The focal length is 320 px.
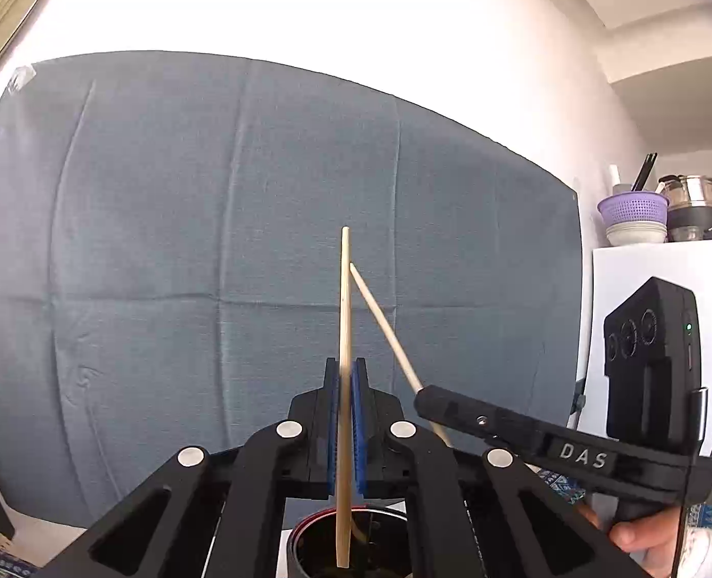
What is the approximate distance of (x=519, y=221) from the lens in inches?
20.39

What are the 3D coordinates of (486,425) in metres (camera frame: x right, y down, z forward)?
(0.064, 0.066, 0.134)

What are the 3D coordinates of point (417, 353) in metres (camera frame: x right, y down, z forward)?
(0.082, 0.085, 0.403)

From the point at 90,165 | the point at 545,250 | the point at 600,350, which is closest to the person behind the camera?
the point at 90,165

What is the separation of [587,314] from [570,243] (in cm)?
20.9

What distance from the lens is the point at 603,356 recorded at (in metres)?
0.634

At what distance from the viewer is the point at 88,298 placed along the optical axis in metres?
0.231

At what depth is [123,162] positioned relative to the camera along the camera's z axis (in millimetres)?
245

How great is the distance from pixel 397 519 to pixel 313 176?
0.353 meters

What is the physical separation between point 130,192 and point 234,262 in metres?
0.138

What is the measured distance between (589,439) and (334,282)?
29.8cm

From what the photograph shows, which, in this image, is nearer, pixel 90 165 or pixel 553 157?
pixel 90 165

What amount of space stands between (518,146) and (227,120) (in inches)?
21.25

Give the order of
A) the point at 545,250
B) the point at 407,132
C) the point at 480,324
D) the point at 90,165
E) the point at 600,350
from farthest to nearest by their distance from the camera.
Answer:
the point at 600,350
the point at 545,250
the point at 480,324
the point at 407,132
the point at 90,165

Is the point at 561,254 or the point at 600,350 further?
the point at 600,350

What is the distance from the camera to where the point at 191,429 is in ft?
0.907

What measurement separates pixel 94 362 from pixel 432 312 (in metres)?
0.412

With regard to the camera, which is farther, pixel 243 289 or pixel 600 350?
pixel 600 350

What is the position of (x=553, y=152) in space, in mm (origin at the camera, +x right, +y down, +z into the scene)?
(484, -329, 603)

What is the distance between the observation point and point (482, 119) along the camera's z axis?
481mm

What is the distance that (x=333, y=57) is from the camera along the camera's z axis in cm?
35.3

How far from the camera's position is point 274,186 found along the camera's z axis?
1.059 feet

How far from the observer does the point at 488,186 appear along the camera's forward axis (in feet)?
1.568
